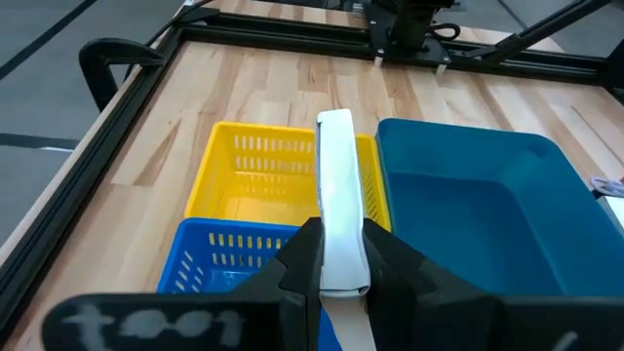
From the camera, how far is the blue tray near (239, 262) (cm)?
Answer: 25.7 cm
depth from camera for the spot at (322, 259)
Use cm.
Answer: 8.3 cm
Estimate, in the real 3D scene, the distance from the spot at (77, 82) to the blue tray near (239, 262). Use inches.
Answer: 89.3 in
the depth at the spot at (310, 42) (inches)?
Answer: 21.0 in
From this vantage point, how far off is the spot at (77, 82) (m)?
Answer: 1.918 m
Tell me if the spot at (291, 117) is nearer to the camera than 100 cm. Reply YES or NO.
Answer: YES
